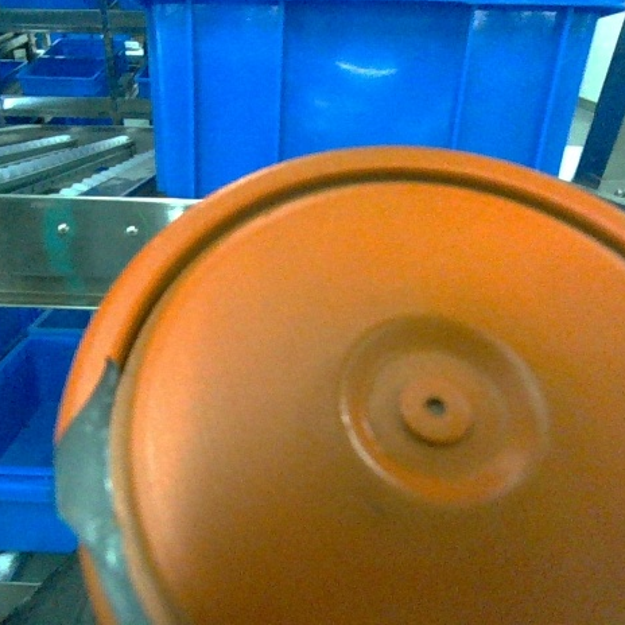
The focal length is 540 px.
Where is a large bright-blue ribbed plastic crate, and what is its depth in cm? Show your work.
Position in the image: (274, 69)
Edge pixels: (152, 88), (578, 88)
Apparent size = 578 - 152 = 426 px
Physical size ≈ 31.7 cm
Depth = focal length * physical size / apparent size = 540 * 31.7 / 426 = 40.2 cm
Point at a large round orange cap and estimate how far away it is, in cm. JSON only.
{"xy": [393, 410], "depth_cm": 7.4}
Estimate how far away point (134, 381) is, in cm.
8.1
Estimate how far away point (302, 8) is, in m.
0.379
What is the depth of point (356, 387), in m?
0.076
